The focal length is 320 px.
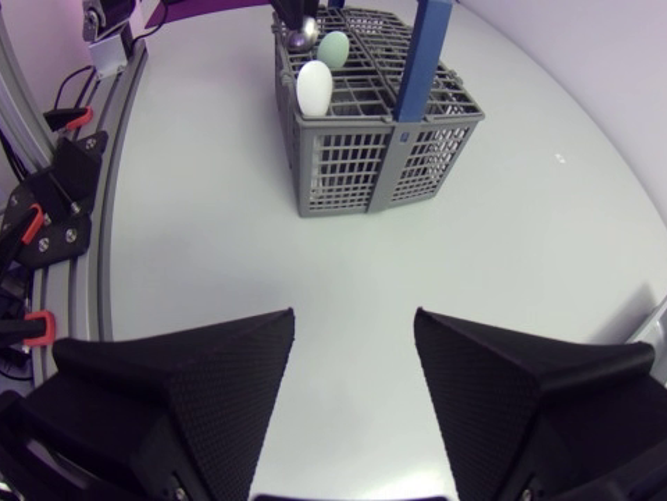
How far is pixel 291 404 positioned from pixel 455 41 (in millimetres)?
723

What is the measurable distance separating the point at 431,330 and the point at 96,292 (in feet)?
0.869

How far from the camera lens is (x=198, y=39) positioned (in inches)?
18.00

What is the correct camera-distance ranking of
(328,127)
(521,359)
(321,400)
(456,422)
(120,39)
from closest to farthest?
1. (521,359)
2. (456,422)
3. (328,127)
4. (321,400)
5. (120,39)

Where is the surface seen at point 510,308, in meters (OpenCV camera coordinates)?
(0.171, 0.059, 0.271)

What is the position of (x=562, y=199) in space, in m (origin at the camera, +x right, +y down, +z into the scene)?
(0.314, -0.067, 0.349)

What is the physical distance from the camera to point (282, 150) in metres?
0.334

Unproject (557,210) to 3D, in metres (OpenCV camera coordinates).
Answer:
(0.294, -0.049, 0.338)

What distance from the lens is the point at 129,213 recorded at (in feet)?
0.925

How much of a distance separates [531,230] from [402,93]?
244mm

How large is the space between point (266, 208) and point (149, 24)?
0.643 meters

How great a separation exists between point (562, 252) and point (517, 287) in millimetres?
96

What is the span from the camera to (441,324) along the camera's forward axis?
9.2 centimetres

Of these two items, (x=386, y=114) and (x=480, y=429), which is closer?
(x=480, y=429)

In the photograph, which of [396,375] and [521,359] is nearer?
[521,359]

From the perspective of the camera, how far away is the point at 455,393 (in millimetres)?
79

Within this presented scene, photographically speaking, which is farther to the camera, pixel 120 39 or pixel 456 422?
pixel 120 39

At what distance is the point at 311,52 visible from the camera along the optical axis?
0.232 metres

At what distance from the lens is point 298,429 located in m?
0.212

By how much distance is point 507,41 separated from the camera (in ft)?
2.024

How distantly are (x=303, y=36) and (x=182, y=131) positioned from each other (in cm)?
20.2

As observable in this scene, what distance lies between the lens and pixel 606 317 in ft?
0.888

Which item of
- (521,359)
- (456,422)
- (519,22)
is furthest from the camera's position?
(519,22)
